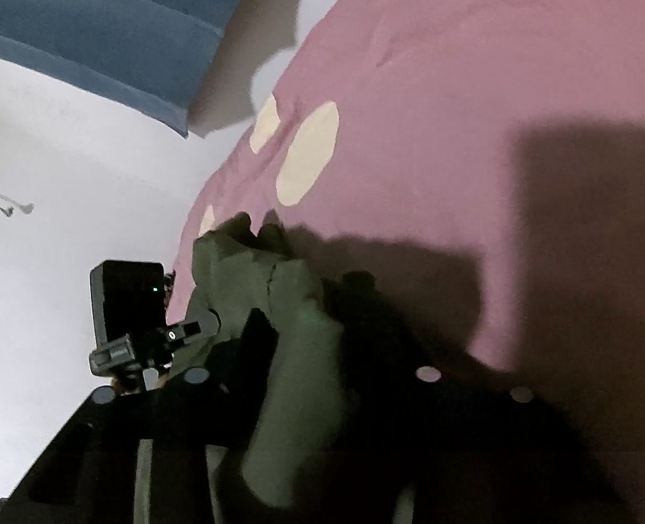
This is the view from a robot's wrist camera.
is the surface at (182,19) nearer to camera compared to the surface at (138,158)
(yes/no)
yes
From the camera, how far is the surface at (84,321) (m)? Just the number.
1.066
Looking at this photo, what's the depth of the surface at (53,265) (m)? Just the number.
1.013
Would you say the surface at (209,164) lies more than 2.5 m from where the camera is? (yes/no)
no
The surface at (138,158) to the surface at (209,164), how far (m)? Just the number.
0.345
